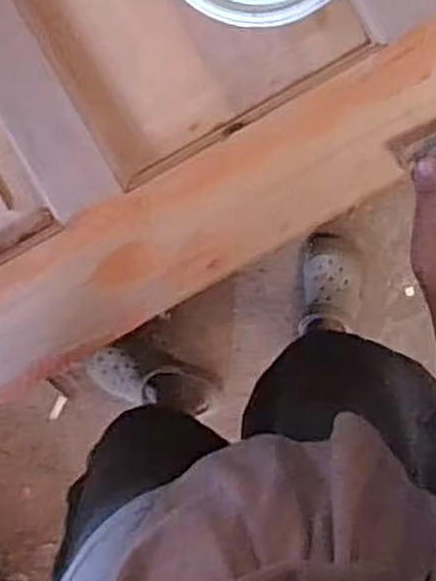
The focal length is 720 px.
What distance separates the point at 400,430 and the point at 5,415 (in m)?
1.108

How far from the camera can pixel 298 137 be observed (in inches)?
23.04

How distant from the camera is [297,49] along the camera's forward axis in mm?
572

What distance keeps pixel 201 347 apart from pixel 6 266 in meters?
0.906

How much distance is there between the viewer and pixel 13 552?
166.4cm

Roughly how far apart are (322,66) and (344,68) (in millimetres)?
18

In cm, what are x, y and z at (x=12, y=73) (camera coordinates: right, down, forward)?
(-16.7, -18.1, 60.9)

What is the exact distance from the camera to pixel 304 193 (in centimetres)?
59.3

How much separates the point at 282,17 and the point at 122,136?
0.543 ft

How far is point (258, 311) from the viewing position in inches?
58.36

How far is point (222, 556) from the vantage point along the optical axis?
50.8 cm

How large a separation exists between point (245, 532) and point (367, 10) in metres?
0.408

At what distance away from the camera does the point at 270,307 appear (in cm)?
147.5

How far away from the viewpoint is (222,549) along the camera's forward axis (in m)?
0.516

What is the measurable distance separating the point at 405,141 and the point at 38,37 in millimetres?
313

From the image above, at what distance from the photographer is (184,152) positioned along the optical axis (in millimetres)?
605

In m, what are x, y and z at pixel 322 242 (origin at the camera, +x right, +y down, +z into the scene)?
(0.211, -0.098, 1.413)

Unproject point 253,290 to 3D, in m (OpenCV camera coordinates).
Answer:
(0.078, -0.003, 1.483)
